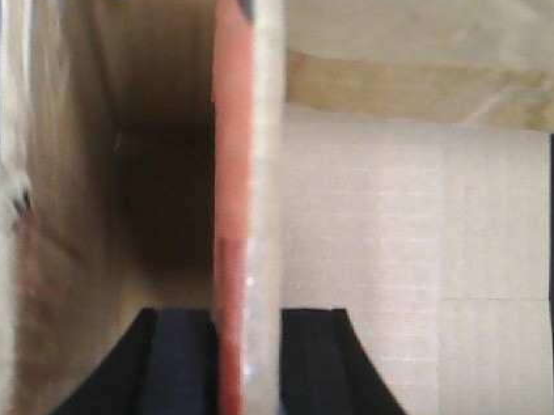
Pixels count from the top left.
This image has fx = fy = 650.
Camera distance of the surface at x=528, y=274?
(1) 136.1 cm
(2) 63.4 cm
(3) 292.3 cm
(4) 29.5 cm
4
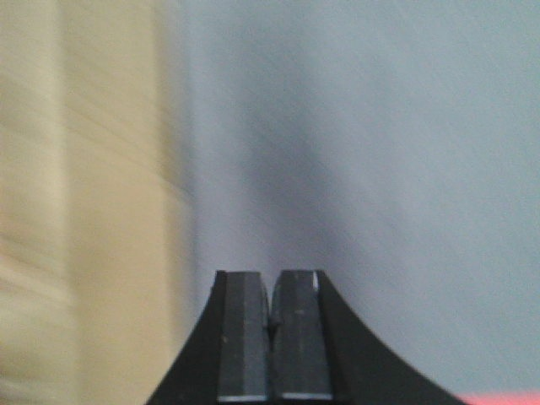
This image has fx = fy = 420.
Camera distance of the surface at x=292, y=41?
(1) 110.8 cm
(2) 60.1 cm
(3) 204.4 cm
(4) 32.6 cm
4
